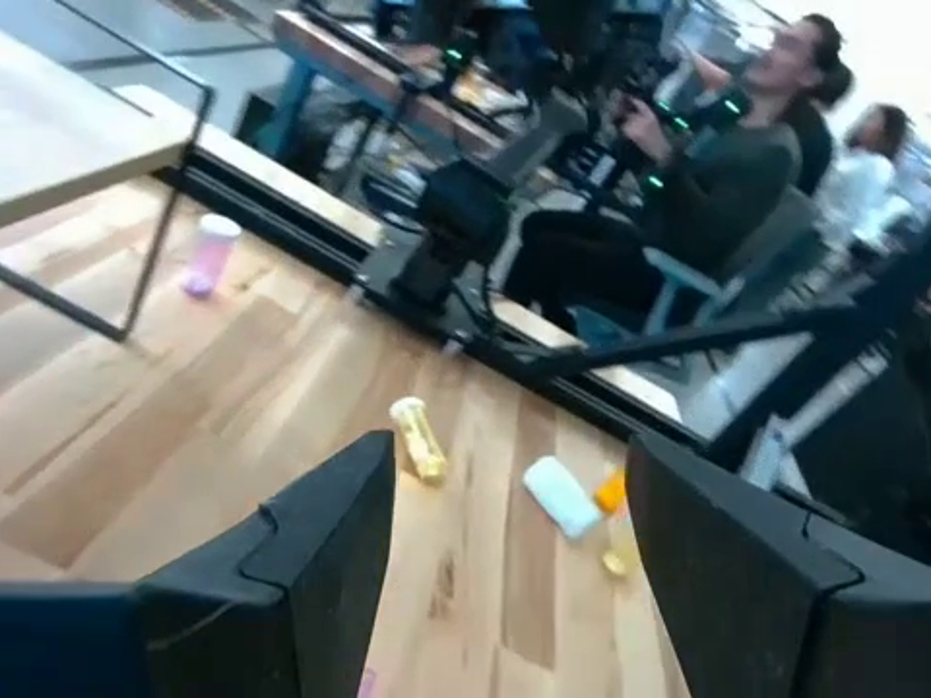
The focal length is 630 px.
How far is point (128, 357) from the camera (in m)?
0.41
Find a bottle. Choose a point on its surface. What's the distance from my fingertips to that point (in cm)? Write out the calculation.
Where the fingertips would meet: pixel (523, 464), depth ~ 11.0 cm
Bottle: pixel (218, 229), depth ~ 46.7 cm
Ahead = object depth - fingertip depth = 46.7 - 11.0 = 35.7 cm
Right of the fingertips ~ -19.4 cm
Down from the fingertips ~ -11.2 cm
Total distance = sqrt(ahead**2 + right**2 + down**2) = sqrt(35.7**2 + (-19.4)**2 + (-11.2)**2) = 42.1 cm
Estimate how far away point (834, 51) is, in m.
1.73
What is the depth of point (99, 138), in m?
0.30
